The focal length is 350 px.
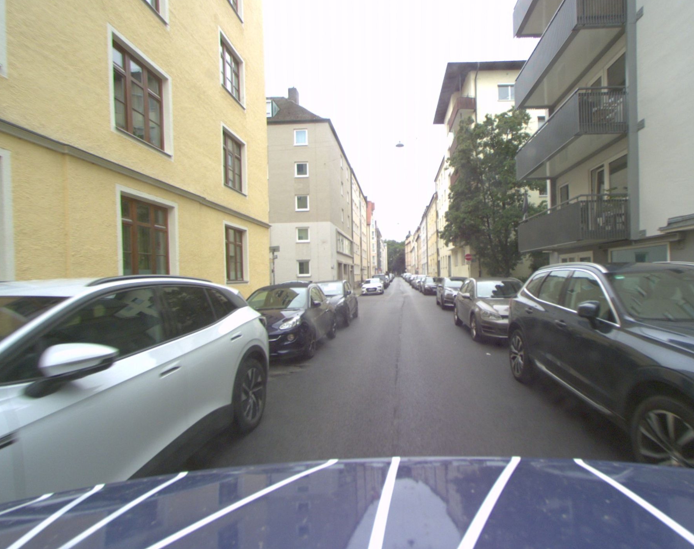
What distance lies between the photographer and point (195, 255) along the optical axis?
35.3ft

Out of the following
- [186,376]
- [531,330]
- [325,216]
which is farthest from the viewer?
[325,216]

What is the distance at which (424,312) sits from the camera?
49.9ft

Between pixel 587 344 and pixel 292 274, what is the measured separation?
28.8 metres

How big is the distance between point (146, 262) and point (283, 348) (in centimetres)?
471

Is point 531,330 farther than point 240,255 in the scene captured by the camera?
No

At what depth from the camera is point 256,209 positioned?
1532 centimetres

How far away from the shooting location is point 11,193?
20.3ft

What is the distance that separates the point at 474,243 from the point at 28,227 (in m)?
23.0

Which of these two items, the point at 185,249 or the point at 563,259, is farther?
the point at 563,259

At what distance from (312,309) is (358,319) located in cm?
632

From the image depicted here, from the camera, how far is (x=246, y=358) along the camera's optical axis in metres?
3.79

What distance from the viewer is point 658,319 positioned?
347 cm

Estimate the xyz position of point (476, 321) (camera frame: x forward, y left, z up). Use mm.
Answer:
(7490, -2901, -1047)

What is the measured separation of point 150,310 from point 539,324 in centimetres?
393

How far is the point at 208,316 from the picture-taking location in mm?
3679

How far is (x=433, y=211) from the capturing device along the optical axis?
196 feet

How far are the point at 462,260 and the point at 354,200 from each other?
17.9 meters

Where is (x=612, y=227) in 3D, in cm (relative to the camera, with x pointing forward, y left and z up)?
(884, -734, 131)

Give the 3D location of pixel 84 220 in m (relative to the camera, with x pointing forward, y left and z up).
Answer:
(7.36, 4.73, 0.98)

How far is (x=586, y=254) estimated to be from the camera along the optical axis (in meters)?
10.6

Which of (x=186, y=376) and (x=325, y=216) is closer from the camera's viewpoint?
(x=186, y=376)

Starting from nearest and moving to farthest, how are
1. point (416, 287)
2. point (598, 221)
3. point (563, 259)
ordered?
point (598, 221) → point (563, 259) → point (416, 287)
